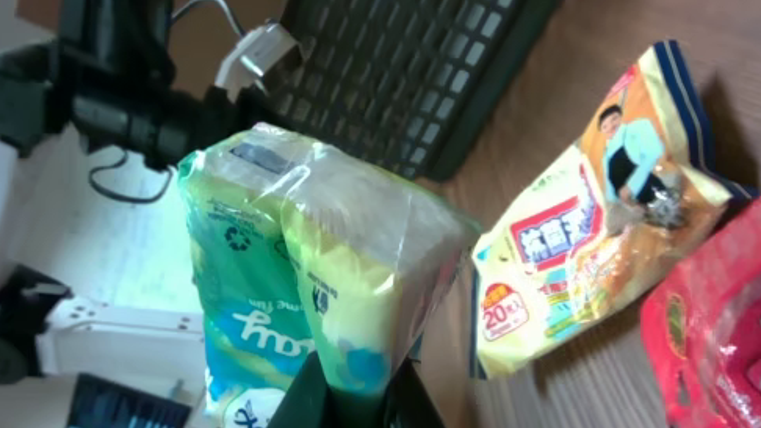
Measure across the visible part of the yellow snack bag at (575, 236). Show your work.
Actual size ≈ 18.9 cm
Opposite edges: (478, 326), (705, 117)
Apparent size = √((705 - 478)² + (326 - 117)²) = 309 px
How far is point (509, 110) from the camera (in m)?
0.561
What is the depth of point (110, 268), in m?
2.959
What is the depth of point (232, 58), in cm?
37.5
